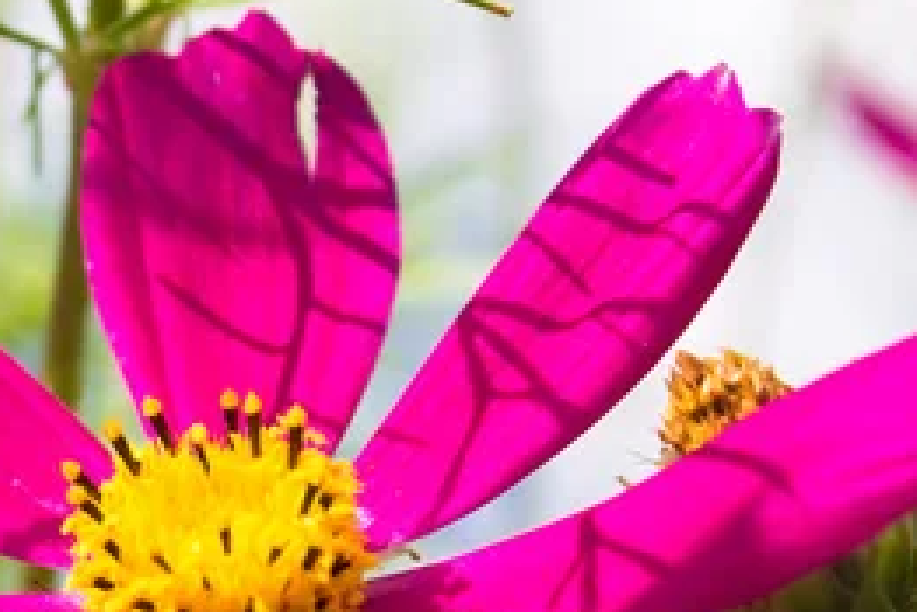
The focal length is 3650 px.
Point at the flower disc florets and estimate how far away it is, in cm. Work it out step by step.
Location: (218, 543)
Opposite edges: (71, 568), (358, 526)
Apparent span = √((358 − 71)² + (568 − 526)²) = 290 px
True span ≈ 1.5 cm
Distance = focal length × true span ÷ apparent span = 3650 × 1.5 ÷ 290 = 18.9 cm
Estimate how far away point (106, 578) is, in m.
0.188
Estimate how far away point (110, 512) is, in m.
0.187
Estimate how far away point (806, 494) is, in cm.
14.7
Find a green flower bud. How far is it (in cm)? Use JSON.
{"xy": [817, 596], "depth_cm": 15.8}
